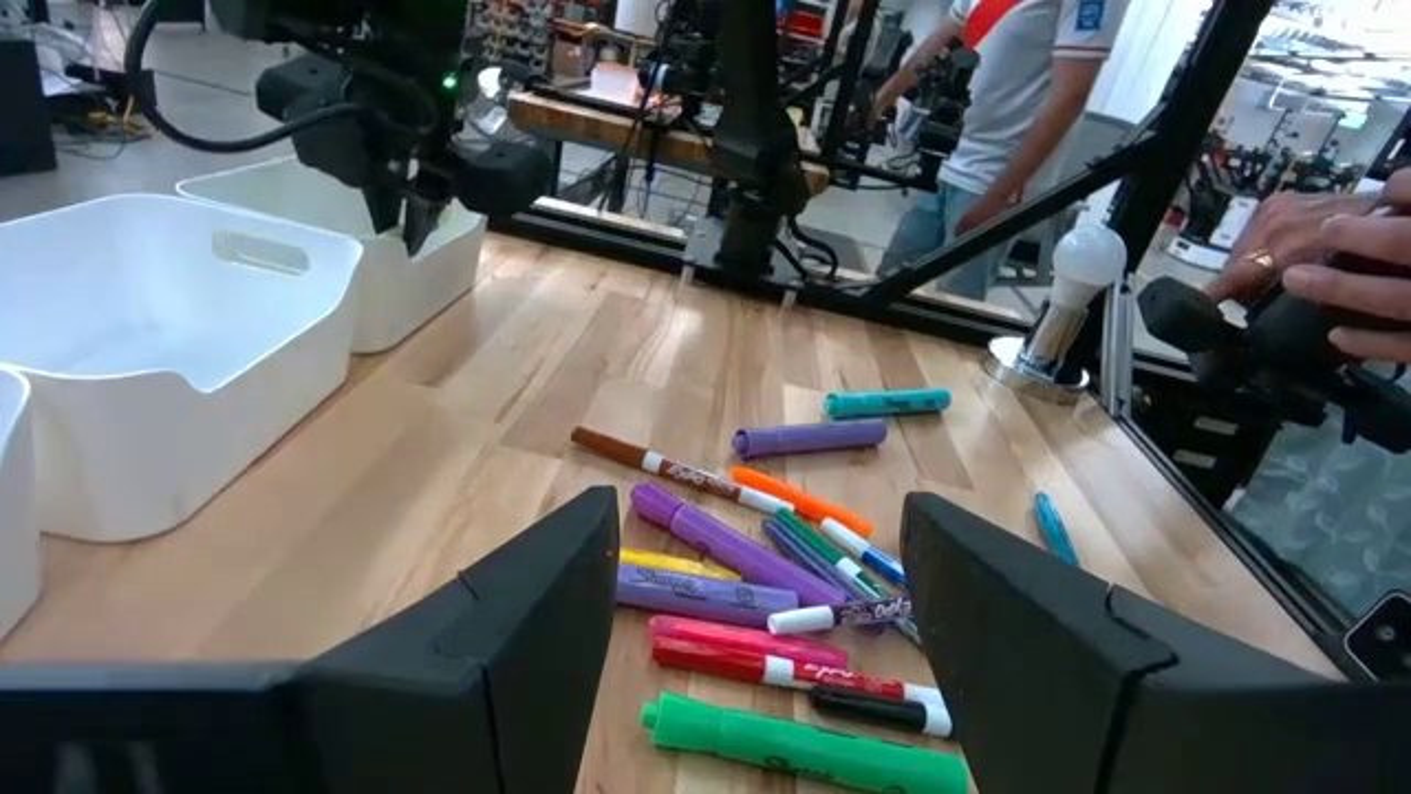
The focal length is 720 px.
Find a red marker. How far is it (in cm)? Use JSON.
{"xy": [728, 662], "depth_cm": 28.9}
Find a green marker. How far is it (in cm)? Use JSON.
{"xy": [772, 746], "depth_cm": 25.6}
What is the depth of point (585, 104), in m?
1.70
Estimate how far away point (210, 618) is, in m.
0.27
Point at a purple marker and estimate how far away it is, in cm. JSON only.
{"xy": [677, 517], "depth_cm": 36.4}
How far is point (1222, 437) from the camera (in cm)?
76.8
